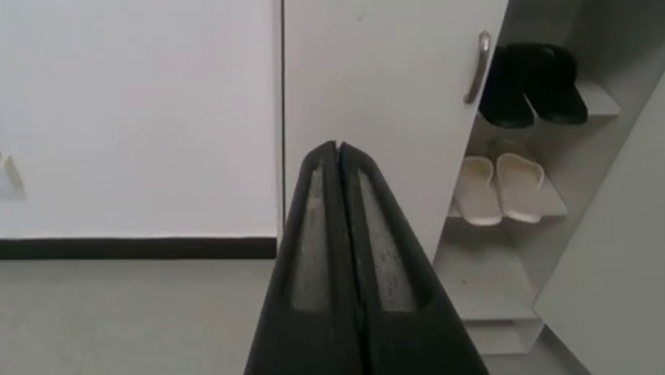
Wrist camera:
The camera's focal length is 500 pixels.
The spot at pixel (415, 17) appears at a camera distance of 0.52 metres.
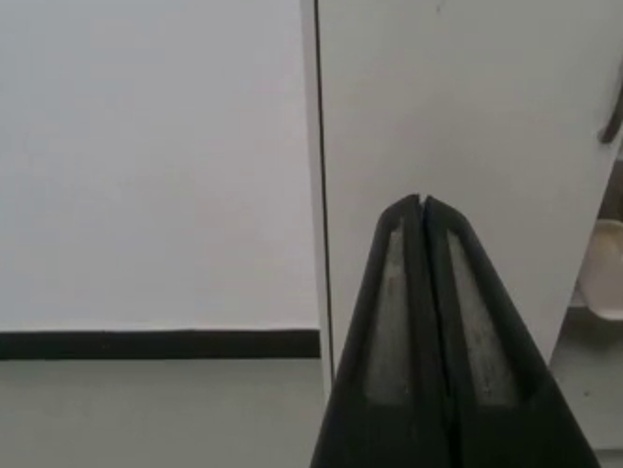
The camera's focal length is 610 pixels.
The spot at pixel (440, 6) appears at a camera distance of 0.39 metres.
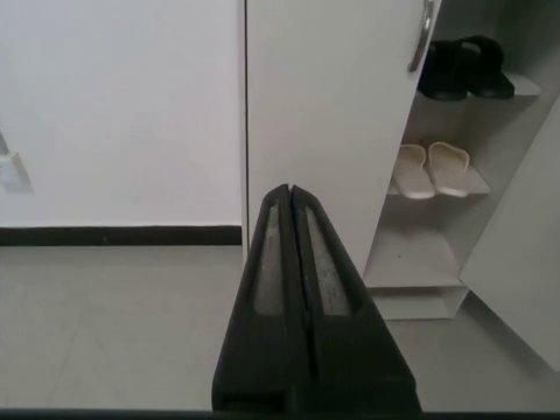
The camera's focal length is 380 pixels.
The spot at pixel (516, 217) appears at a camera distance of 0.70 metres.
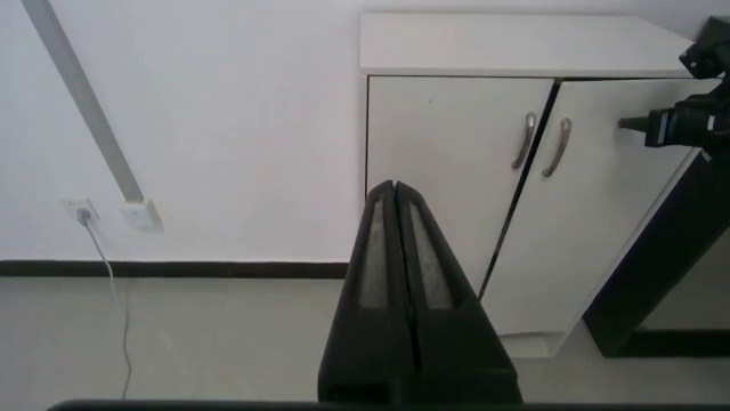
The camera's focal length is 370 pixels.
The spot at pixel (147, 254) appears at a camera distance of 1.07 metres.
